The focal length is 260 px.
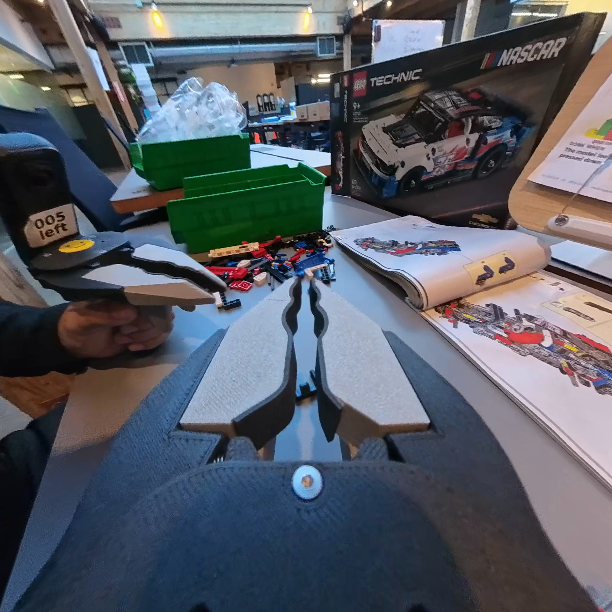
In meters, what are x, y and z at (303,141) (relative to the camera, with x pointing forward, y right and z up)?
(3.749, -0.030, 2.409)

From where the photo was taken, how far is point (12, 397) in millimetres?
794

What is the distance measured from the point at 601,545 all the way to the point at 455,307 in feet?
0.677

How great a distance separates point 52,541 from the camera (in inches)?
6.44

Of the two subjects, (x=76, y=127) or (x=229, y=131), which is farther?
(x=76, y=127)

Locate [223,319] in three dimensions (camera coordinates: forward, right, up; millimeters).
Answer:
(329, -106, -17)

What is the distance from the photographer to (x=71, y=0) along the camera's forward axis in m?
4.281

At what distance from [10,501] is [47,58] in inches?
322.50

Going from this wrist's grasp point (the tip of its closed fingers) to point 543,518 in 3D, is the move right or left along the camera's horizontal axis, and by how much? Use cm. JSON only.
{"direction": "right", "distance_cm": 14.1}

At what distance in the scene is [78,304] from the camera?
0.230 metres

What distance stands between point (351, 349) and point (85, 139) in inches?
249.72

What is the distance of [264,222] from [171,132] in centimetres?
40.5

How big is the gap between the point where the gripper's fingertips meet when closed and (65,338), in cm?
25.8

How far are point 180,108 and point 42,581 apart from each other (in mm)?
857

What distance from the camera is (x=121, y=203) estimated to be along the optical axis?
0.634 metres

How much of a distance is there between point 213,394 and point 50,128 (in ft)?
4.685

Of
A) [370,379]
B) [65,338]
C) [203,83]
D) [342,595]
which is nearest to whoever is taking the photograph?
[342,595]

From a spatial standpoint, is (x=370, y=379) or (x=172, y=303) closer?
(x=370, y=379)

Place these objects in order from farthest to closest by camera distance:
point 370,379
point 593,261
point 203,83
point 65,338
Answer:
point 203,83 > point 593,261 > point 65,338 > point 370,379

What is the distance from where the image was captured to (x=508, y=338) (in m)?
0.254

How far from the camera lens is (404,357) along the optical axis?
84 millimetres

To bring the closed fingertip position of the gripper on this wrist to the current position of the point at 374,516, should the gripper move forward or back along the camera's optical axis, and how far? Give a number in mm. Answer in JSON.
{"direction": "back", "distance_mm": 107}

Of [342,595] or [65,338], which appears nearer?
[342,595]

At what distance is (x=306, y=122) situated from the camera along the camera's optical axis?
298.3 cm

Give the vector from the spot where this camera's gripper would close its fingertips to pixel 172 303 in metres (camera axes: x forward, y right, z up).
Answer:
(0.045, -0.102, -0.012)

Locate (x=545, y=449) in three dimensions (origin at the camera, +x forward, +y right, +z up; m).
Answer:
(0.180, 0.168, -0.101)

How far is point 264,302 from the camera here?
0.364 feet
